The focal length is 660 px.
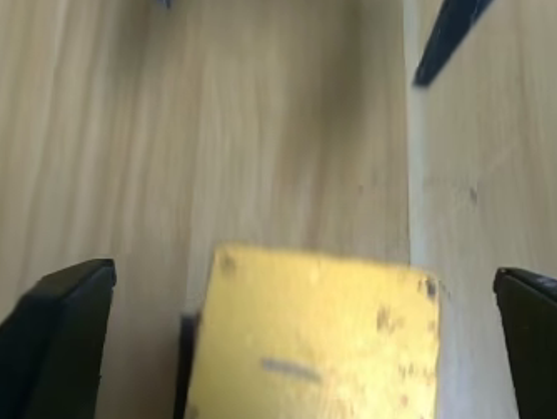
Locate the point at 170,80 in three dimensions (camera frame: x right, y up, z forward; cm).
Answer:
(-4.2, 4.9, 25.9)

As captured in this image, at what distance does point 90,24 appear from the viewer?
0.873 ft

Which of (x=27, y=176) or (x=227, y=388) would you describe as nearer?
(x=227, y=388)

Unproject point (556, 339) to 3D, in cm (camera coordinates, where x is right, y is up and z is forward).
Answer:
(4.2, -2.0, 9.8)

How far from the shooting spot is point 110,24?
267 millimetres

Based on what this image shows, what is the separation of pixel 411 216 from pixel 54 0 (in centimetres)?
16.6

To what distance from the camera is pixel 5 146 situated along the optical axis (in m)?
0.242

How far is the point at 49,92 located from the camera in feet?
0.829

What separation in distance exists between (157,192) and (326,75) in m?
0.082

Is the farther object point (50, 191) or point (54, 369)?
point (50, 191)

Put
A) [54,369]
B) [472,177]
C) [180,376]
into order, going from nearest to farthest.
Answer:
[54,369] → [180,376] → [472,177]

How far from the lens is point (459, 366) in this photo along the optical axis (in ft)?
0.731

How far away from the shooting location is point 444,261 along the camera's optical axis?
238 millimetres

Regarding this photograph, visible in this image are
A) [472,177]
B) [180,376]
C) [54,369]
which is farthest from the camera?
[472,177]

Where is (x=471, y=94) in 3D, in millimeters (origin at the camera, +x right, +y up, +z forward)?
(77, 45, 267)

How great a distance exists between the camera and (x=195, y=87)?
25.8cm

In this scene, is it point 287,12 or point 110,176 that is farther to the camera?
point 287,12

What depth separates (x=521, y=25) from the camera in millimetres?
282

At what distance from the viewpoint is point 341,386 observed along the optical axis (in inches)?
4.00

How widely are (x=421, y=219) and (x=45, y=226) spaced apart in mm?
136

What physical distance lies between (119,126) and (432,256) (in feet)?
0.413

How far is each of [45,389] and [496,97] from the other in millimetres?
228

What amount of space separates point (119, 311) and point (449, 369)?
11.5cm
